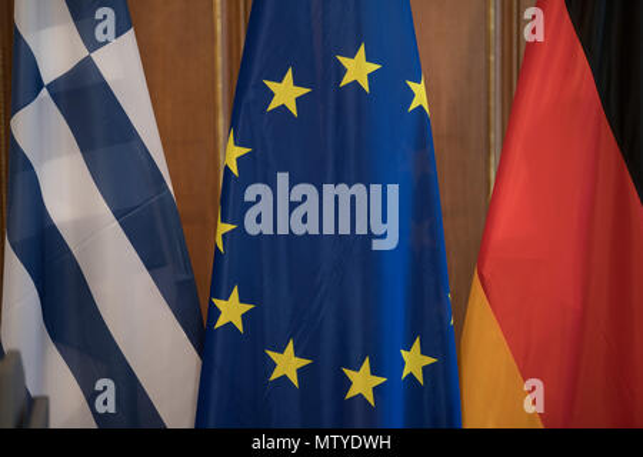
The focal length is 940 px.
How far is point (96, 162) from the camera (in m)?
2.18
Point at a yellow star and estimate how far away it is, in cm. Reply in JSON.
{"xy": [287, 363], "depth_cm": 217.6}
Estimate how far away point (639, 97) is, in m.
2.14
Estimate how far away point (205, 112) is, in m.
2.42
